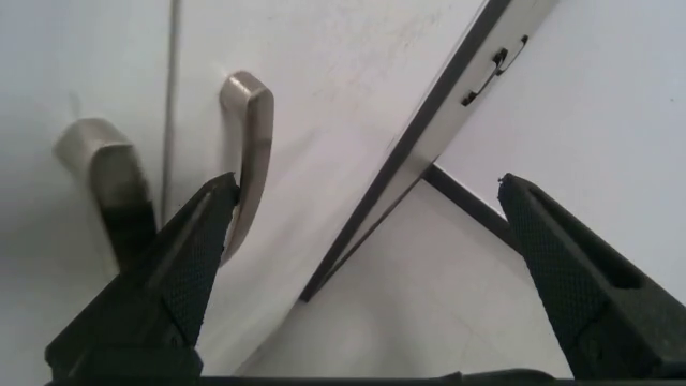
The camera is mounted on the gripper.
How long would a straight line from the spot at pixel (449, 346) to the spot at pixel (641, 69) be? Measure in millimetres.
Just about 829 mm.
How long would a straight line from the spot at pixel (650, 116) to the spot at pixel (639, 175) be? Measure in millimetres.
Just about 161 mm.
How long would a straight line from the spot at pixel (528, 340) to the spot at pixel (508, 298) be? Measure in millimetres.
Just about 125 mm.
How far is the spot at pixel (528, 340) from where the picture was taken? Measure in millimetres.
The camera is 981 mm from the spot at pixel (528, 340).
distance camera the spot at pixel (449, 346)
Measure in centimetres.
The depth is 85.2 cm.
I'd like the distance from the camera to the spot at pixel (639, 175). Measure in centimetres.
That's 93.4 cm.
